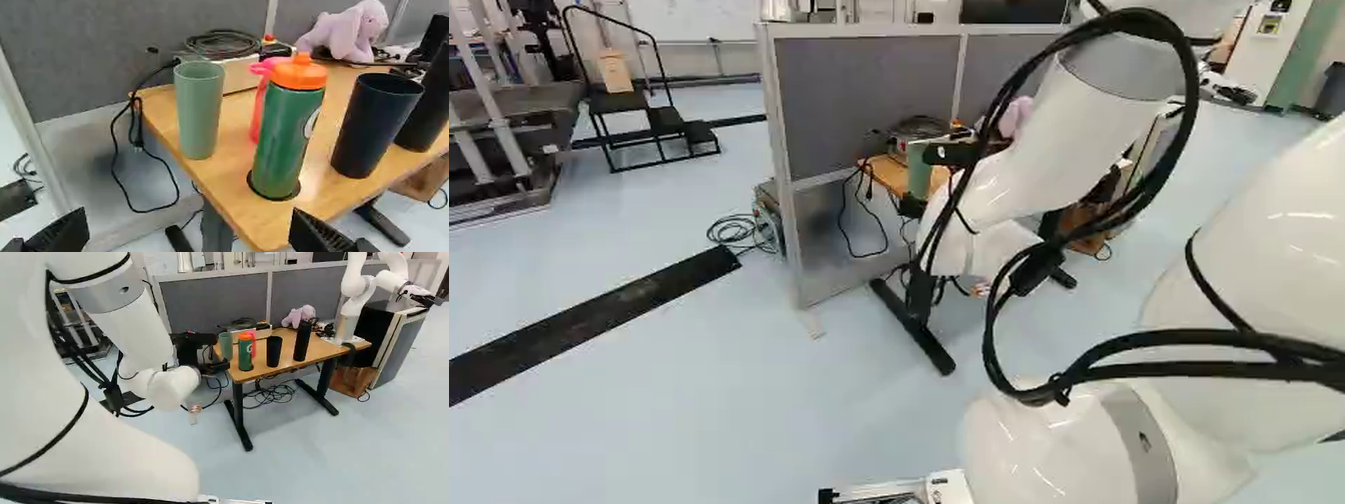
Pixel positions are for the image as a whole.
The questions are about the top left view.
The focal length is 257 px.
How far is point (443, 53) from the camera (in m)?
0.422
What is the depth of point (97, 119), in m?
0.771
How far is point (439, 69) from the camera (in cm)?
43.2
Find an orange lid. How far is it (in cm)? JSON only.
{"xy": [298, 74], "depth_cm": 30.4}
